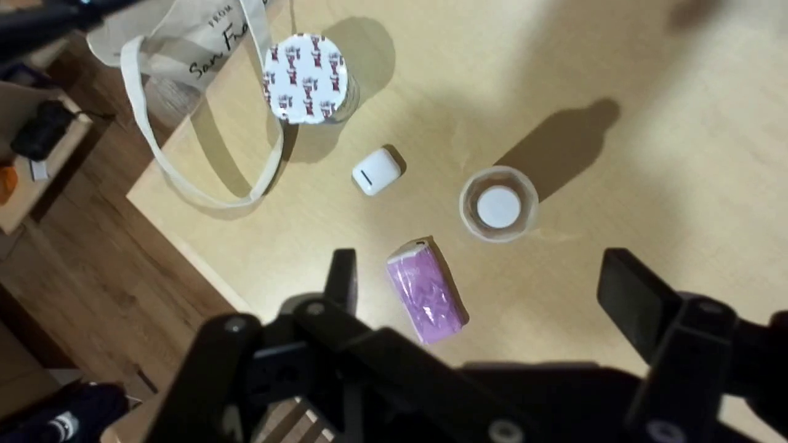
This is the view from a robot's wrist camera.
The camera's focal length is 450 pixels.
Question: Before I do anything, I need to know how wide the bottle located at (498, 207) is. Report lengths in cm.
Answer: Approx. 6.5 centimetres

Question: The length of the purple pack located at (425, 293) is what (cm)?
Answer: Approx. 12.1 centimetres

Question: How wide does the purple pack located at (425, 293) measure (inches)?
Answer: Approx. 2.6 inches

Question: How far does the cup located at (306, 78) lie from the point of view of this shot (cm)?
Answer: Approx. 48.3 centimetres

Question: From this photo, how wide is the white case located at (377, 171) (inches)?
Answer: Approx. 2.0 inches

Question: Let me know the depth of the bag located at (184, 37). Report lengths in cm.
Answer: Approx. 58.9 centimetres

